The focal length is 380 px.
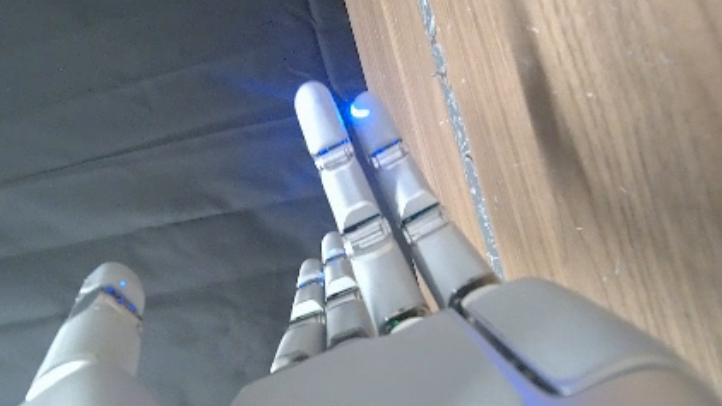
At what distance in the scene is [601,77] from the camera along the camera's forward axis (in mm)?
148

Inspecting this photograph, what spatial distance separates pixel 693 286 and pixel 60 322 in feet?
1.961

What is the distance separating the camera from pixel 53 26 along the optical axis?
0.527 metres

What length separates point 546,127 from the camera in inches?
7.24

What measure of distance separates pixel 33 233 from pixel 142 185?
151 mm

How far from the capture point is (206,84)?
0.535m

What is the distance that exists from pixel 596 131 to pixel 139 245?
507 mm

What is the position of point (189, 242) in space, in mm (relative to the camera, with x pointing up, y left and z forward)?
(-49, 229, 490)

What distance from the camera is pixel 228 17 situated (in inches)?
21.91

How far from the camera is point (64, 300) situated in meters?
0.456

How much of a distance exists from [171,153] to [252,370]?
0.944ft

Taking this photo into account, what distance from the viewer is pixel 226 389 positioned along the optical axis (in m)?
0.456

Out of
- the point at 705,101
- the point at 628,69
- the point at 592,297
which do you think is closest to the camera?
the point at 705,101

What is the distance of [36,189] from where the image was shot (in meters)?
0.482

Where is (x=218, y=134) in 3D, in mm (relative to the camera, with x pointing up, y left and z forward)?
(84, 197, 523)

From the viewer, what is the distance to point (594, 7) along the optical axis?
0.477ft

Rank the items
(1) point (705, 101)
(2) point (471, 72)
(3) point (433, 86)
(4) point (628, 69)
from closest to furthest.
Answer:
1. (1) point (705, 101)
2. (4) point (628, 69)
3. (2) point (471, 72)
4. (3) point (433, 86)

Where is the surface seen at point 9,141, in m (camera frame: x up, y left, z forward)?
(0.075, 0.472, 0.491)

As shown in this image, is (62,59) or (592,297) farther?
(62,59)

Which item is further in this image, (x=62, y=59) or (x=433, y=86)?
(x=62, y=59)

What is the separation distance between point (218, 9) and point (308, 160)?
0.235m

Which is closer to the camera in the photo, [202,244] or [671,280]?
[671,280]

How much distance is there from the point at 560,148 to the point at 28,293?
59.9cm
